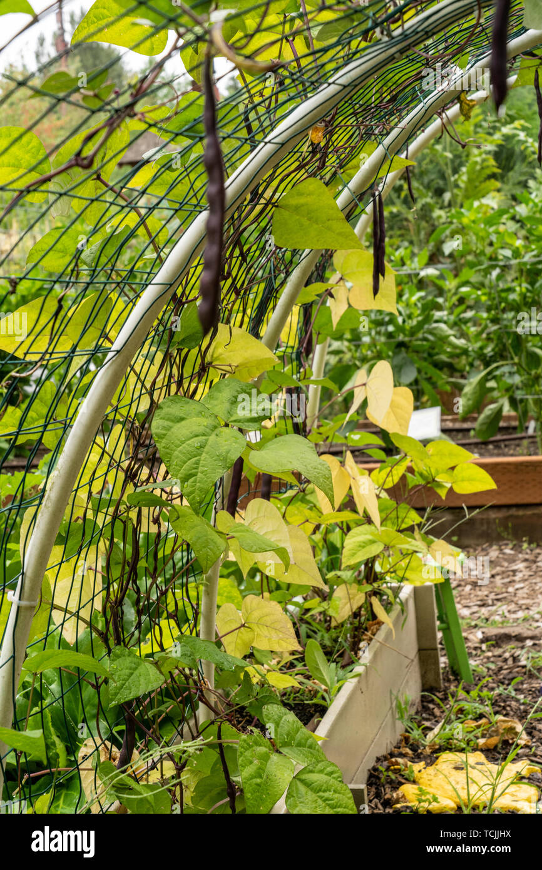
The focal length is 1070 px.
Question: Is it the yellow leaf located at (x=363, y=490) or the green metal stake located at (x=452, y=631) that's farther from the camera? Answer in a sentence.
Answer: Of the pair the yellow leaf located at (x=363, y=490) and the green metal stake located at (x=452, y=631), the one farther out is the green metal stake.

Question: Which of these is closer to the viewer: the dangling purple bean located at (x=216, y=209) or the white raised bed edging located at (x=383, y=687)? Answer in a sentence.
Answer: Between the dangling purple bean located at (x=216, y=209) and the white raised bed edging located at (x=383, y=687), the one closer to the camera is the dangling purple bean.

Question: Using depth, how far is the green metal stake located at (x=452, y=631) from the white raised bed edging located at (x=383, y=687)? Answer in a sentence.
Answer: From the green metal stake located at (x=452, y=631) to the white raised bed edging located at (x=383, y=687) it is 22.5 cm.

